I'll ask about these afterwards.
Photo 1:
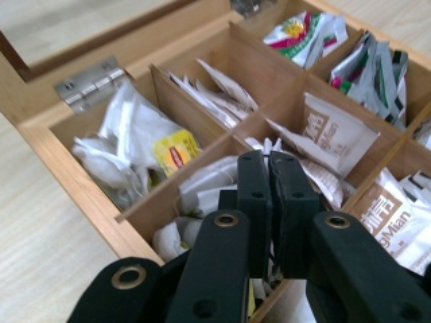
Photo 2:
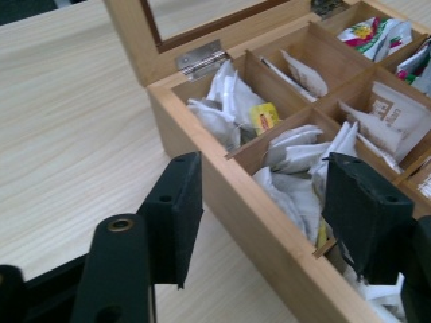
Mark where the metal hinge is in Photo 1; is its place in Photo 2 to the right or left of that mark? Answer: right
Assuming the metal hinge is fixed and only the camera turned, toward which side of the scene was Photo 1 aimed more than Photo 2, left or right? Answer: right
